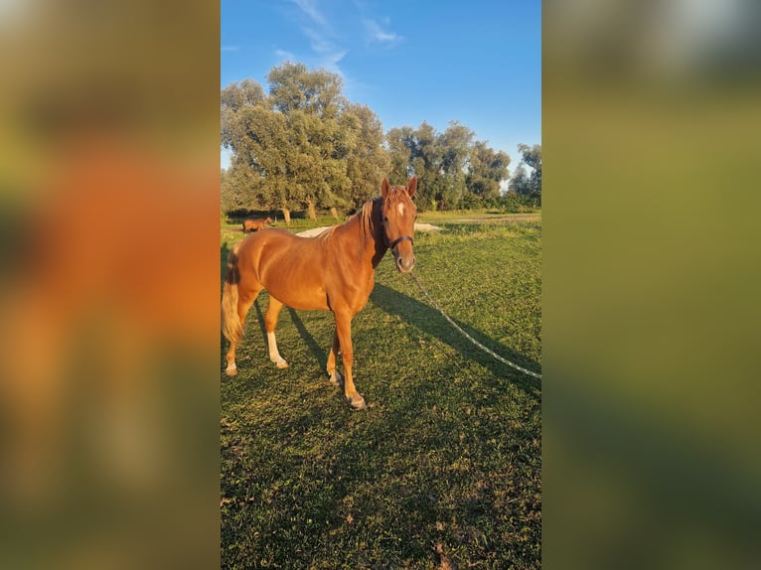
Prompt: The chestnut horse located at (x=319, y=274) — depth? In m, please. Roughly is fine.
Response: 3.5 m, roughly.

